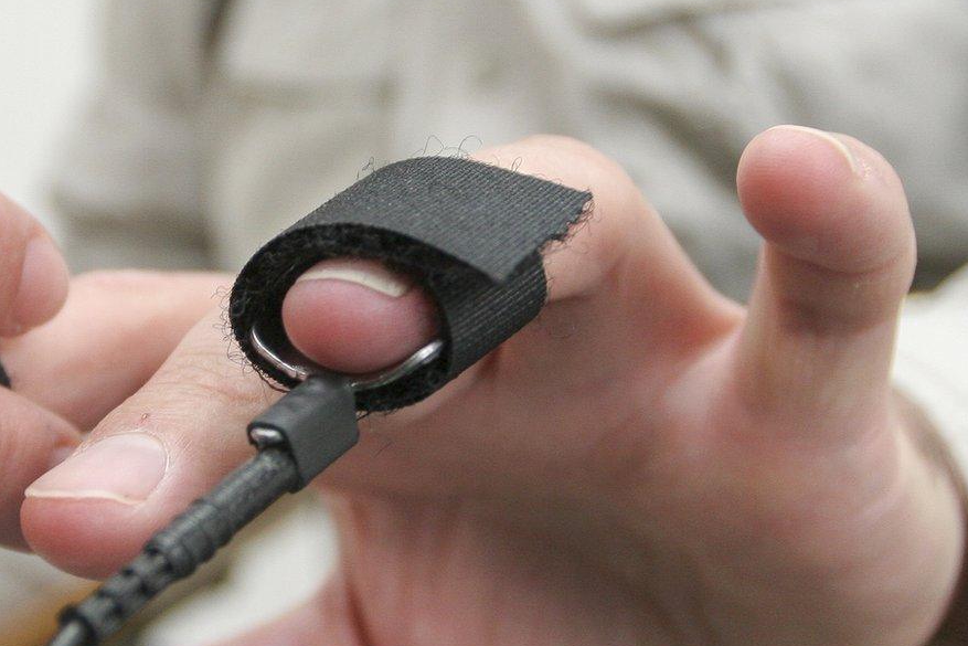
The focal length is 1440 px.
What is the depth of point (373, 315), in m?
0.186
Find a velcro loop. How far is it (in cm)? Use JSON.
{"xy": [425, 245], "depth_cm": 18.1}
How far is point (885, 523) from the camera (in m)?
0.245
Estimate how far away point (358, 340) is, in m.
0.186
